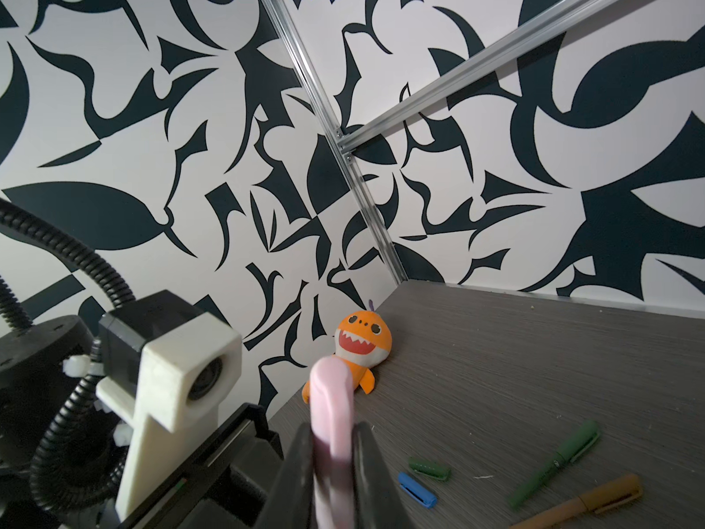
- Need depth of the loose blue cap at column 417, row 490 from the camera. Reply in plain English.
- The loose blue cap at column 417, row 490 sits 0.392 m from the camera.
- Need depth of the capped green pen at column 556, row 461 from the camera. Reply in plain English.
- The capped green pen at column 556, row 461 sits 0.354 m from the camera.
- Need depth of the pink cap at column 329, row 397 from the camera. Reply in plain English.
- The pink cap at column 329, row 397 sits 0.082 m from the camera.
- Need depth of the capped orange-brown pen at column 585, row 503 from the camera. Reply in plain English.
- The capped orange-brown pen at column 585, row 503 sits 0.314 m from the camera.
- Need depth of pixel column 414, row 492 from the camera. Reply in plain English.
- Pixel column 414, row 492 sits 0.393 m from the camera.
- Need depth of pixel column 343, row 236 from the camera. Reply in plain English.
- Pixel column 343, row 236 sits 0.841 m from the camera.
